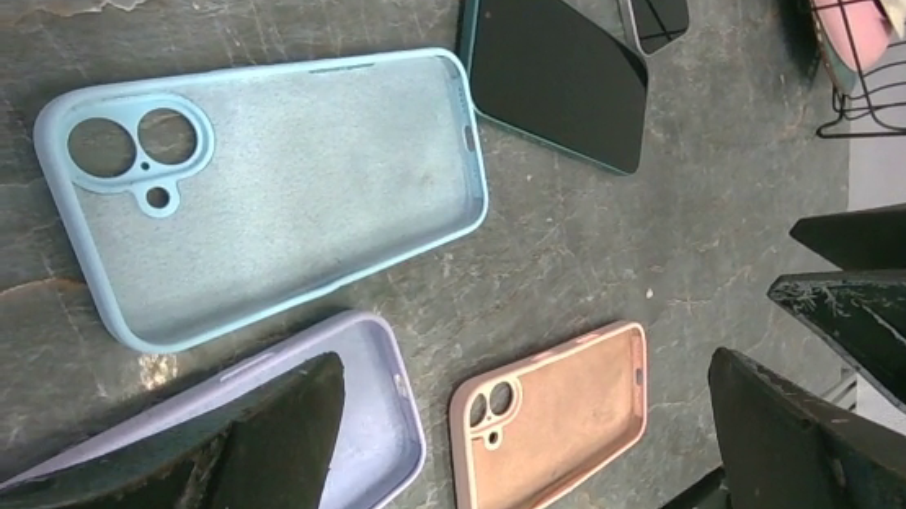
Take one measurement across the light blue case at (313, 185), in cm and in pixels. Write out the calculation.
Physical span ≈ 15.1 cm
Opposite edges: (69, 231), (480, 154)
Apparent span = √((480 − 69)² + (231 − 154)²) = 418 px
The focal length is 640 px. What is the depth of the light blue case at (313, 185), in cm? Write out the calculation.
Depth = focal length × physical span / apparent span = 640 × 15.1 / 418 = 23.1 cm
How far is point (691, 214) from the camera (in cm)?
44.9
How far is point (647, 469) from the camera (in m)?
0.423
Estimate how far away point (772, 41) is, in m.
0.546
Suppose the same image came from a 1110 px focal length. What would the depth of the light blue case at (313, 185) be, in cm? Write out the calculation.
Depth = focal length × physical span / apparent span = 1110 × 15.1 / 418 = 40.1 cm
